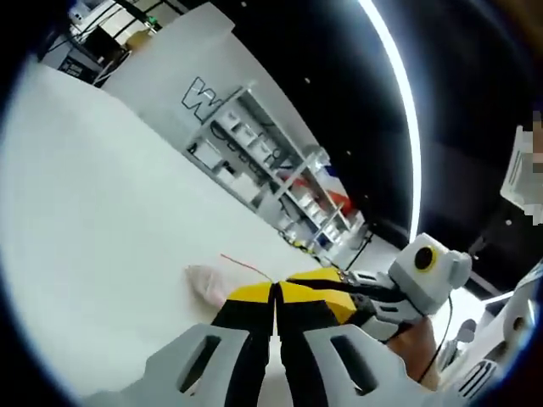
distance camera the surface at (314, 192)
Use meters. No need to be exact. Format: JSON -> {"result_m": 4.17}
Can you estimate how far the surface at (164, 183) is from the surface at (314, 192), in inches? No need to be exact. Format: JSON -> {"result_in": 159}
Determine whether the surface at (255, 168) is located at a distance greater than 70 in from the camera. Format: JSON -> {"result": true}
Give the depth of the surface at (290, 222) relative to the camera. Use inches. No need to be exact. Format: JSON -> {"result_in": 141}
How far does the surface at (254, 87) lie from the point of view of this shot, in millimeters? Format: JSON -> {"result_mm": 2589}
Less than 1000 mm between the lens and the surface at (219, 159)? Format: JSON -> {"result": false}
